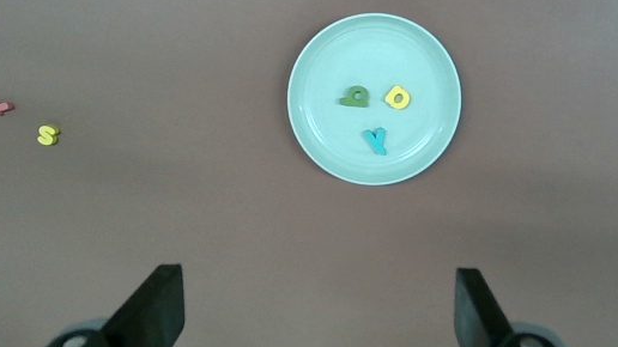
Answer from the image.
the blue plate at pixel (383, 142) offset left or right of the gripper:
right 5 cm
forward distance from the fingertips along the gripper's axis to the blue plate:
39 cm
